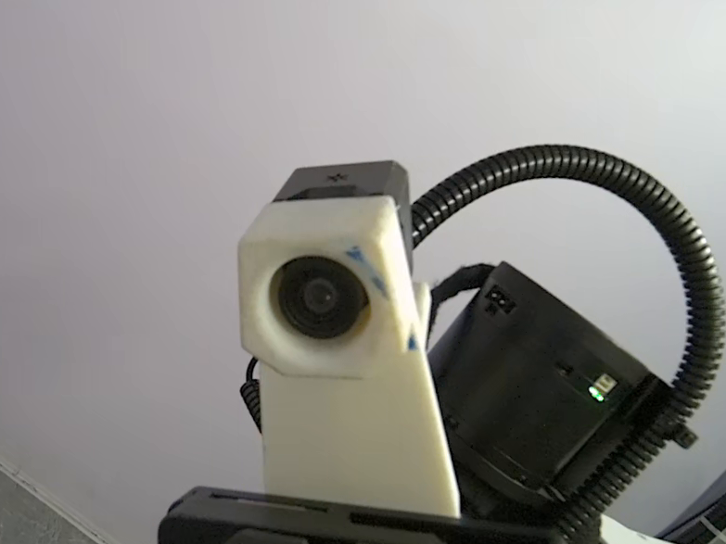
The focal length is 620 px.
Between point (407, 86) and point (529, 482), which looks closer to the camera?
point (529, 482)

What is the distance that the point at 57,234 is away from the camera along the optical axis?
0.578 m

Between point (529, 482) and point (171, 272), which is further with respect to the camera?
point (171, 272)

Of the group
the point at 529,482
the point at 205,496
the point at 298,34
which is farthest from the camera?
the point at 298,34

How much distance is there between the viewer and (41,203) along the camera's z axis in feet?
1.876

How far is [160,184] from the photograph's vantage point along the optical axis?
0.587 metres

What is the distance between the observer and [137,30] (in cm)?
56.1

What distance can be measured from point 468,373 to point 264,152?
0.421 meters

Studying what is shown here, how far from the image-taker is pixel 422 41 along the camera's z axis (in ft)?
1.951

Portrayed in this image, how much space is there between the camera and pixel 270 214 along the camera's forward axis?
0.135 m

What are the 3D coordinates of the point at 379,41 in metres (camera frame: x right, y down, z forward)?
(0.008, -0.195, 0.590)

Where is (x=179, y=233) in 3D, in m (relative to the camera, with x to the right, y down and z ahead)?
(-0.183, -0.036, 0.595)

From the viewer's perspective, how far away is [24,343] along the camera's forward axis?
1.927 ft

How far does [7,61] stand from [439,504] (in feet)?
1.923

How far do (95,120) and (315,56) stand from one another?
0.217 metres

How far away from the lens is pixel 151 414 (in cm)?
61.5

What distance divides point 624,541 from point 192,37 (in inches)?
19.38

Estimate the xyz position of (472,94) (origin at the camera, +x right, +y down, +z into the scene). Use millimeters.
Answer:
(90, -149, 608)

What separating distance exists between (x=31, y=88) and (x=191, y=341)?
0.282 m

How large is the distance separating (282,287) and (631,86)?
56.6 centimetres

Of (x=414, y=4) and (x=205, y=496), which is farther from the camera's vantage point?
(x=414, y=4)

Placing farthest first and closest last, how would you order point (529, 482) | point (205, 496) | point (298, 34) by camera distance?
point (298, 34)
point (529, 482)
point (205, 496)

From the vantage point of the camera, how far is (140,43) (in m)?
0.563
